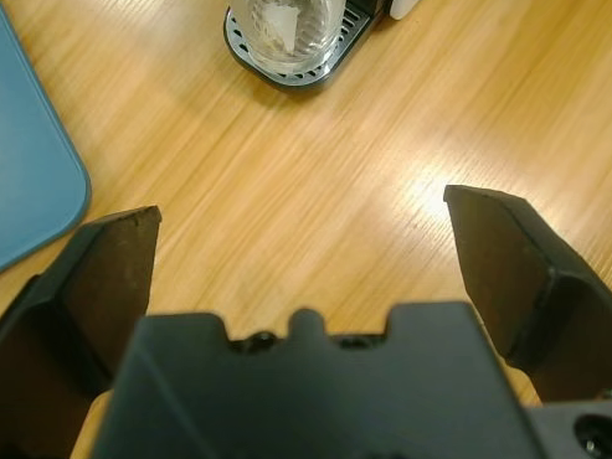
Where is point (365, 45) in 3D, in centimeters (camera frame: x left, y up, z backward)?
(-4.4, 13.5, -27.3)

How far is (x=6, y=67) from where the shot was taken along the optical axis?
27.2cm

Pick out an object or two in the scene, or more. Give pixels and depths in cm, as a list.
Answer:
- round black perforated drip tray (317, 75): 24.4 cm

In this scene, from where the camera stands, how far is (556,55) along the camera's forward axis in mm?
270

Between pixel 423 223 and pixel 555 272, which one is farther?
pixel 423 223

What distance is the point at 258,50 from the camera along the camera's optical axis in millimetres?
223

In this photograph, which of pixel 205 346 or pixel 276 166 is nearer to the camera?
pixel 205 346

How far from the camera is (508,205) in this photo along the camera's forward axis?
3.60 inches

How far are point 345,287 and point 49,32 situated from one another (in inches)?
11.58

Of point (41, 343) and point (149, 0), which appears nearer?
point (41, 343)

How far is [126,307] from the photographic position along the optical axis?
9.7 centimetres

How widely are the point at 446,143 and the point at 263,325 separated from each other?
180 millimetres

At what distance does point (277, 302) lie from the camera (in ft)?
0.820

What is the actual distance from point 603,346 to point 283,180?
0.213 m

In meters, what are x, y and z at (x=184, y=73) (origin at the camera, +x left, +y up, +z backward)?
(0.090, 0.115, -0.272)

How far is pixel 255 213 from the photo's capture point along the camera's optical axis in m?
0.258

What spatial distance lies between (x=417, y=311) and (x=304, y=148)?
8.63 inches

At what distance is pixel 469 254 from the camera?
10.7 cm
